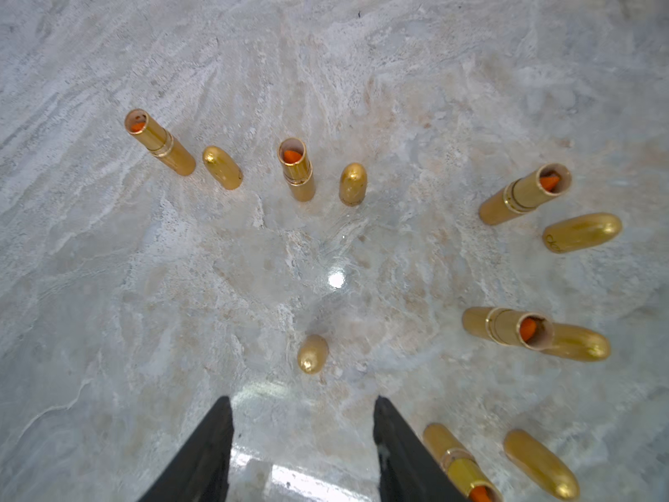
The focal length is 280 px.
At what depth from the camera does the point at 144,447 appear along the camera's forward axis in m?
0.188

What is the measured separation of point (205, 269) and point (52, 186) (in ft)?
0.523

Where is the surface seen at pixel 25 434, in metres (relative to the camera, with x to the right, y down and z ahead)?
(-0.235, 0.130, 0.190)

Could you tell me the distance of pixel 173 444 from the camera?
189 millimetres

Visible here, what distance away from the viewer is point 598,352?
0.531ft

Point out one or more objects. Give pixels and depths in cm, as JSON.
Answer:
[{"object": "loose cap", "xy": [313, 353], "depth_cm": 16.4}]

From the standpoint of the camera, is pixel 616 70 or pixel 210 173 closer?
pixel 210 173

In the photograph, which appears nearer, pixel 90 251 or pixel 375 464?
pixel 375 464

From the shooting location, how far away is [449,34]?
23.4cm

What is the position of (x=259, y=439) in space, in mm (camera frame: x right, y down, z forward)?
(-52, 121, 189)

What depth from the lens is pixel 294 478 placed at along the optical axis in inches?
7.31

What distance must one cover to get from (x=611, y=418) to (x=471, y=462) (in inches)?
4.34

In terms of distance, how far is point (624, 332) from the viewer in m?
0.199

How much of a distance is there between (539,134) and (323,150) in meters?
0.157

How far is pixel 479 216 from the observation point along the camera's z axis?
0.211 meters

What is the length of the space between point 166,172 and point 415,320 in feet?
0.728

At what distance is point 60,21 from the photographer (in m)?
0.244

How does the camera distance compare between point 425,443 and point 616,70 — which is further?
point 616,70
